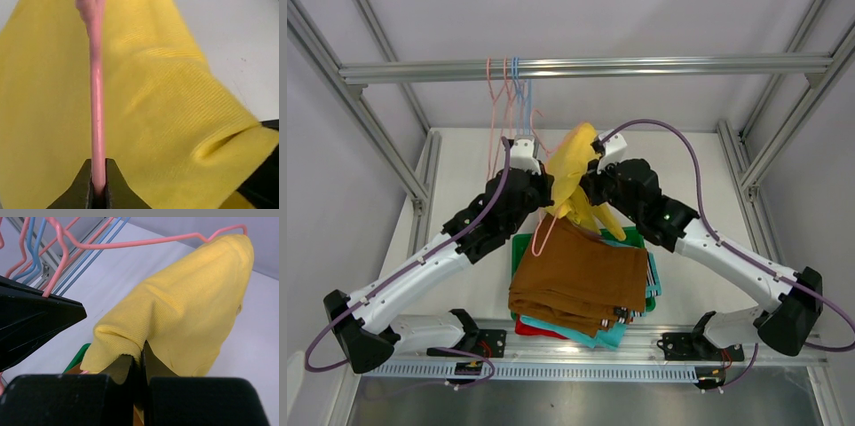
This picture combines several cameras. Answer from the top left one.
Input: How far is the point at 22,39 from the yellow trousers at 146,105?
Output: 0.141m
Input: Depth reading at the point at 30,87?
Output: 0.244m
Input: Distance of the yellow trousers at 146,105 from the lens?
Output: 0.172m
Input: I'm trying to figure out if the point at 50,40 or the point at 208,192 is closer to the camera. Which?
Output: the point at 208,192
